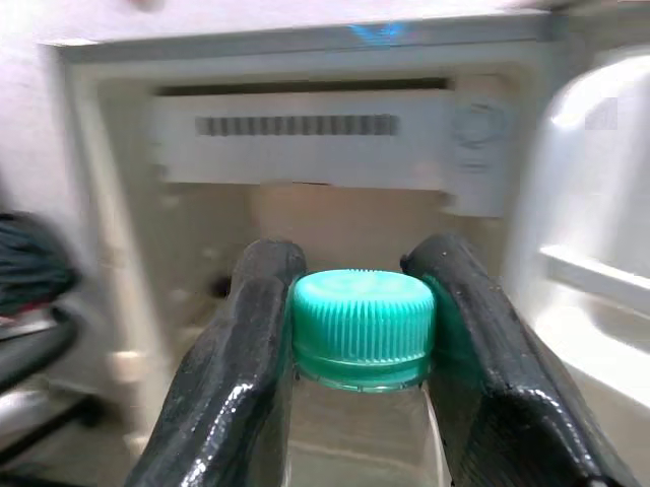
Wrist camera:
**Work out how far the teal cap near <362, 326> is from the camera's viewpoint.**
Roughly 7.1 centimetres.

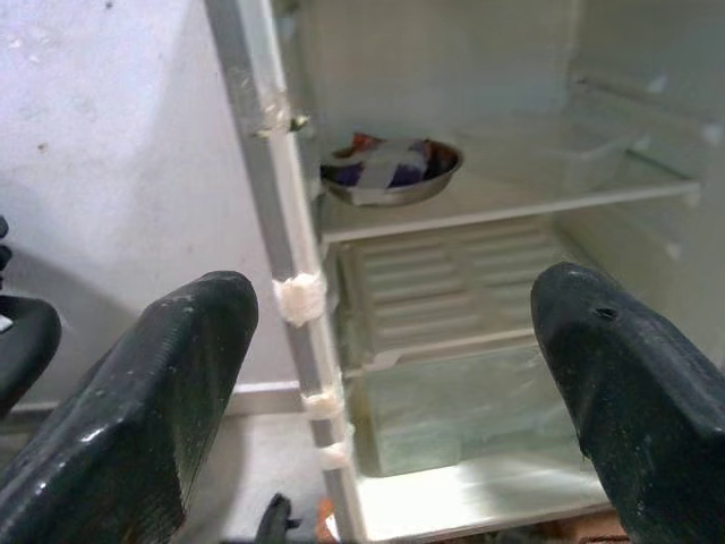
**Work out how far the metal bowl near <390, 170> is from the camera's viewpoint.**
Roughly 49.6 centimetres.

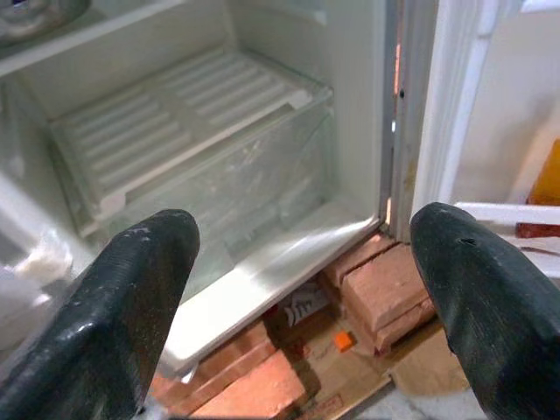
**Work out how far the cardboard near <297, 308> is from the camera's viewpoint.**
Roughly 78.2 centimetres.

